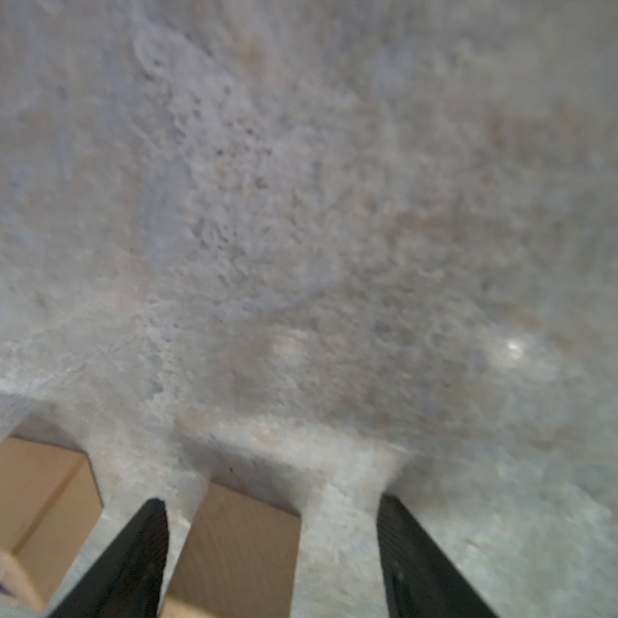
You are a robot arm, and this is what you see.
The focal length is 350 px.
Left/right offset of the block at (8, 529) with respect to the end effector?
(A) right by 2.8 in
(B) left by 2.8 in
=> B
